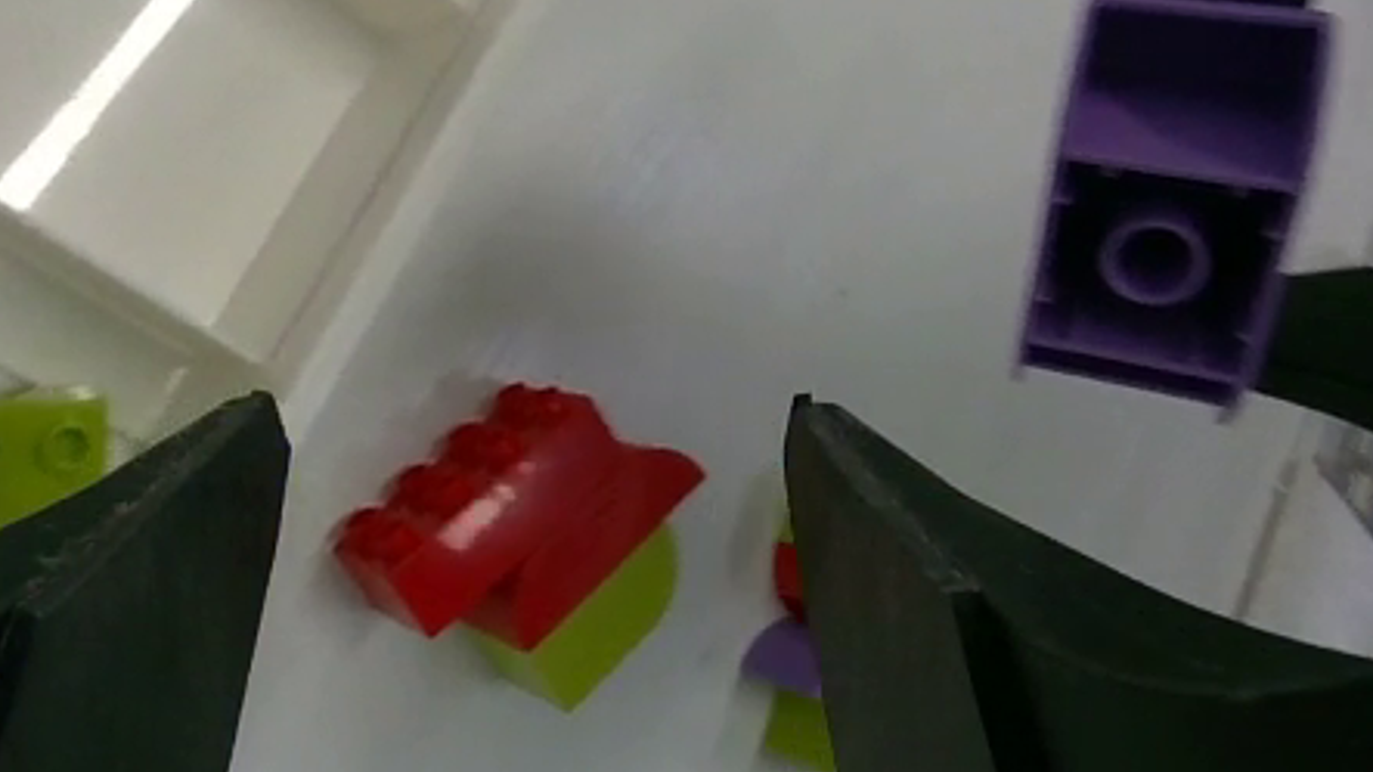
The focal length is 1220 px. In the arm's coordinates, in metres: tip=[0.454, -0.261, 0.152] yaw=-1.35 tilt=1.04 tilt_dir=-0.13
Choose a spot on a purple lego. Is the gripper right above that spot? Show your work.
Purple lego: at (1197, 88)
Spot straight below the gripper: (323, 412)
Offset right in the picture ≈ 0.089 m
Offset up in the picture ≈ 0.046 m
Picture right, in the arm's axes = (cos(yaw), sin(yaw)) = (cos(-1.35), sin(-1.35)) = (0.219, -0.976)
Picture up, in the arm's axes = (-sin(yaw), cos(yaw)) = (0.976, 0.219)
Move = offset right × picture right + offset up × picture up = 0.089 × (0.219, -0.976) + 0.046 × (0.976, 0.219) = (0.064, -0.077) m
Goal = tip + move = (0.454, -0.261) + (0.064, -0.077) = (0.518, -0.338) m
Length of the move = √(0.064² + (-0.077)²) = 0.100 m
Lined up (within 0.02 m)? 0.100 ≥ 0.02, so no
